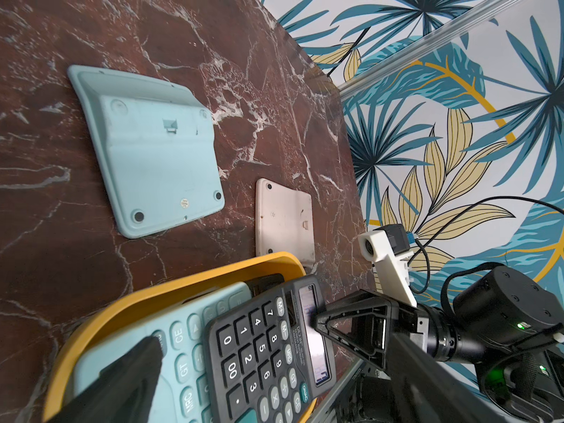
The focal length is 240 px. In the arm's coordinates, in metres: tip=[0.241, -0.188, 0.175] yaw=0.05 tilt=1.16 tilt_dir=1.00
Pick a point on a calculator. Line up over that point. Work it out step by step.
Calculator: pixel (270, 363)
Going straight down, the gripper lands at: (146, 332)
Gap right in the image ~ 0.110 m
Gap up in the image ~ -0.031 m
Image right, in the arm's axes = (cos(yaw), sin(yaw)) = (cos(0.05), sin(0.05)) = (0.999, 0.050)
Image up, in the arm's axes = (-sin(yaw), cos(yaw)) = (-0.050, 0.999)
Move = gap right * image right + gap up * image up = 0.110 * (0.999, 0.050) + (-0.031) * (-0.050, 0.999) = (0.111, -0.025) m
Goal = tip + move = (0.241, -0.188) + (0.111, -0.025) = (0.352, -0.213) m
Distance to move = sqrt(0.111**2 + (-0.025)**2) = 0.114 m
Lined up before moving (within 0.02 m)? 0.114 >= 0.02, so no
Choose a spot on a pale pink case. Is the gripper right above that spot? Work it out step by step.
Pale pink case: pixel (284, 230)
Going straight down, the gripper lands at: (146, 332)
Gap right in the image ~ 0.201 m
Gap up in the image ~ 0.118 m
Image right, in the arm's axes = (cos(yaw), sin(yaw)) = (cos(0.05), sin(0.05)) = (0.999, 0.050)
Image up, in the arm's axes = (-sin(yaw), cos(yaw)) = (-0.050, 0.999)
Move = gap right * image right + gap up * image up = 0.201 * (0.999, 0.050) + 0.118 * (-0.050, 0.999) = (0.195, 0.128) m
Goal = tip + move = (0.241, -0.188) + (0.195, 0.128) = (0.436, -0.060) m
Distance to move = sqrt(0.195**2 + 0.128**2) = 0.233 m
Lined up (within 0.02 m)? 0.233 >= 0.02, so no
